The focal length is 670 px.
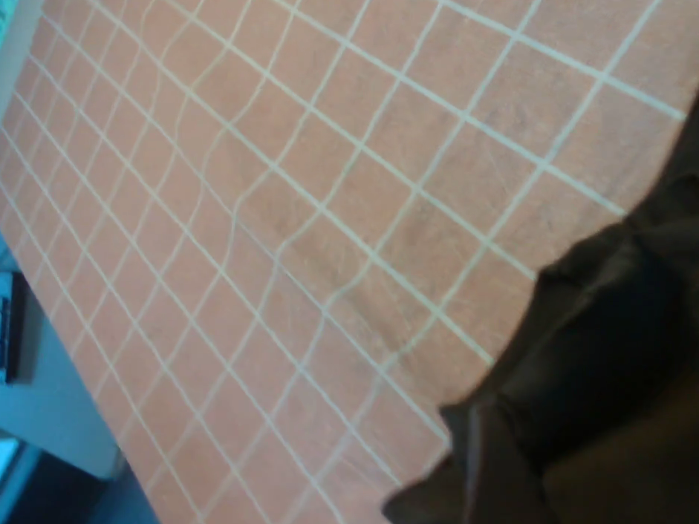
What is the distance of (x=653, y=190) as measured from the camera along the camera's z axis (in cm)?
25.1

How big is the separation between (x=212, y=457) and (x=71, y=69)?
1.279 ft

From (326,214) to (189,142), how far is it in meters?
0.152

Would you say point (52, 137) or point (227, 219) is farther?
point (52, 137)

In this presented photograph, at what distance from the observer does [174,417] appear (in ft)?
1.454

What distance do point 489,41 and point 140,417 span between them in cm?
33.6

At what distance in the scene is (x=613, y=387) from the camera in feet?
0.793

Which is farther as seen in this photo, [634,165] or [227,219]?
[227,219]

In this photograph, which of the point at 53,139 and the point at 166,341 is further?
the point at 53,139

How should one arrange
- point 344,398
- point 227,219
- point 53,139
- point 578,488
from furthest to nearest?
1. point 53,139
2. point 227,219
3. point 344,398
4. point 578,488

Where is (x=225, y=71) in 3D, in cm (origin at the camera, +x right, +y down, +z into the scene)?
(-8.2, -12.6, 45.3)

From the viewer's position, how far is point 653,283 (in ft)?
0.783

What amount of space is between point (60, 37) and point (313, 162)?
0.387m

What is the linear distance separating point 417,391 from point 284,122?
183 mm

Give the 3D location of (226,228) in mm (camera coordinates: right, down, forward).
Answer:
(-78, -21, 432)

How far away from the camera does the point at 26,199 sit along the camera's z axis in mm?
644

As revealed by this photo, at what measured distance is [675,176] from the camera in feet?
0.792

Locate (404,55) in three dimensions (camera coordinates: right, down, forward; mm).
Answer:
(28, -105, 346)

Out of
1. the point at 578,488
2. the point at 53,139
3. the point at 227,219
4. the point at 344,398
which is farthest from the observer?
the point at 53,139

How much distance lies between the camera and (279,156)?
405 mm

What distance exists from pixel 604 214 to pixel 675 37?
0.231ft

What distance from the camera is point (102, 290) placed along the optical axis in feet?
1.732

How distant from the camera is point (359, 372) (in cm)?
34.2
